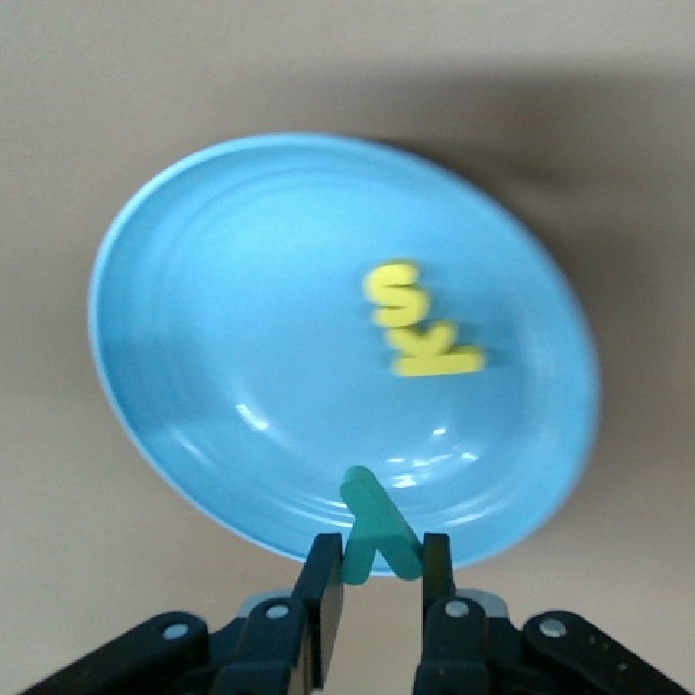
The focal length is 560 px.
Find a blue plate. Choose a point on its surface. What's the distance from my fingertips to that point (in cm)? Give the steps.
Where the fingertips would meet: at (380, 566), depth ≈ 16.4 cm
Blue plate: at (238, 332), depth ≈ 22.5 cm
Ahead = object depth − fingertip depth = 22.5 − 16.4 = 6.1 cm
Right of the fingertips ≈ -6.1 cm
Down from the fingertips ≈ -7.1 cm
Distance = √(ahead² + right² + down²) = √(6.1² + (-6.1)² + (-7.1)²) = 11.2 cm
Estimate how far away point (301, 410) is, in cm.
23.9
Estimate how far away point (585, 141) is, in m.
0.178
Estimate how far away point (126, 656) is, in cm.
10.1
